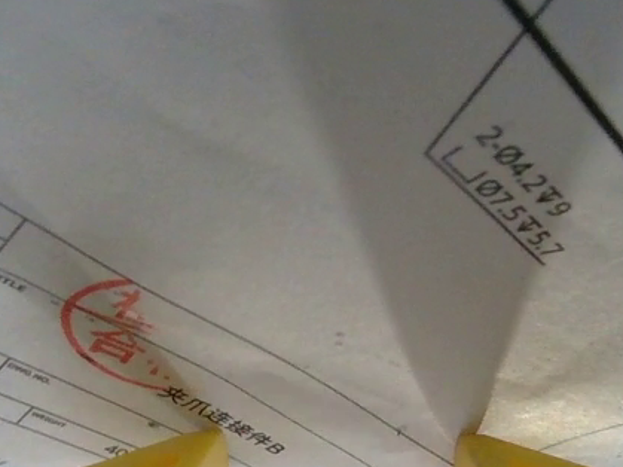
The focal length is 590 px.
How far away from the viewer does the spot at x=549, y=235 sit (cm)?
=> Depth: 6.1 cm.
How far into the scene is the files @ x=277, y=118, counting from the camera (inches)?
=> It's 2.1 in away.
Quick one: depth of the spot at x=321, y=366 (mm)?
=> Somewhere near 76 mm.
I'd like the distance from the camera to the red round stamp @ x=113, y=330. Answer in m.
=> I'd estimate 0.075 m.
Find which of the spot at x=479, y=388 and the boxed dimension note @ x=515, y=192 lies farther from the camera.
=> The spot at x=479, y=388.
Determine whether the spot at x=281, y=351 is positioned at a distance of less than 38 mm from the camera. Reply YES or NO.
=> NO
